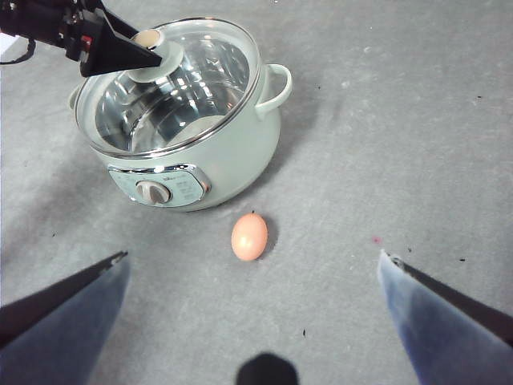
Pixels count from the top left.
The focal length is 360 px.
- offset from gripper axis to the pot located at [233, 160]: 3 cm to the left and 4 cm down.
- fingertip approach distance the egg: 25 cm.
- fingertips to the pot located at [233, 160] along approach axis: 28 cm.
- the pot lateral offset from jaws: 3 cm to the left.
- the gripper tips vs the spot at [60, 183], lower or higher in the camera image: Lower.
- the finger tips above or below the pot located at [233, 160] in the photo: Below.
